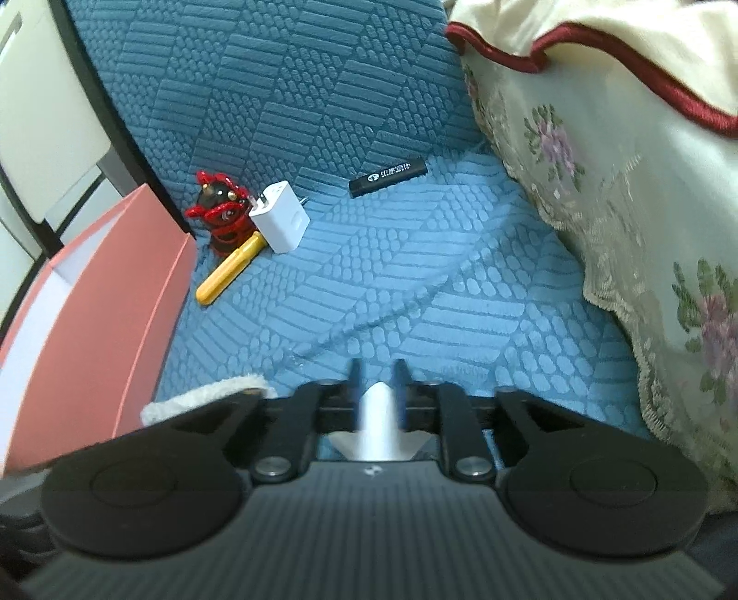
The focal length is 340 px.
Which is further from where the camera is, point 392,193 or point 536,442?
point 392,193

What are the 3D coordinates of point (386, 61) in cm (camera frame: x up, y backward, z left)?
(20.6, -27.1, -1.2)

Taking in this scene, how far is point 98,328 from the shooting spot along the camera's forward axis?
0.706 ft

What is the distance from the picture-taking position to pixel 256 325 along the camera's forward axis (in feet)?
0.878

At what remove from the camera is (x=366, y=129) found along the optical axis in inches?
12.56

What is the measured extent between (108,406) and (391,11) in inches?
16.39

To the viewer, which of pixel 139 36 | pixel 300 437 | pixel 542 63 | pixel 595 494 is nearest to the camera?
pixel 595 494

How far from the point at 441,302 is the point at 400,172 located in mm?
167

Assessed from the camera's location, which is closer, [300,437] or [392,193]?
[300,437]

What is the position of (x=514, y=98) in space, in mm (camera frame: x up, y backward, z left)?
(143, -223, -109)

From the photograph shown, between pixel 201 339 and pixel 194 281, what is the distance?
0.095 metres

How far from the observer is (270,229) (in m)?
0.303

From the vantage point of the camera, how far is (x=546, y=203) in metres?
0.234

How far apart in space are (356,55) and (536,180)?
0.196 m

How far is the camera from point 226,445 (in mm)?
62

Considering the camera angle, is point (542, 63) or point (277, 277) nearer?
point (542, 63)

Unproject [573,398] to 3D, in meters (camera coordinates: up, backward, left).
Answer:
(-0.060, -0.148, -0.103)

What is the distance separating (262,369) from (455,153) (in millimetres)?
275

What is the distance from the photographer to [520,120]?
0.225 metres

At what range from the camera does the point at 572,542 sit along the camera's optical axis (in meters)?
0.033

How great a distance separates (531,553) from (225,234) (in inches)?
13.95

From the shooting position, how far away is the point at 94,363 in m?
0.203

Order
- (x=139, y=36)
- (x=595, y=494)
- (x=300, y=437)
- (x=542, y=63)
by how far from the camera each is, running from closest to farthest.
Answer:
1. (x=595, y=494)
2. (x=300, y=437)
3. (x=542, y=63)
4. (x=139, y=36)
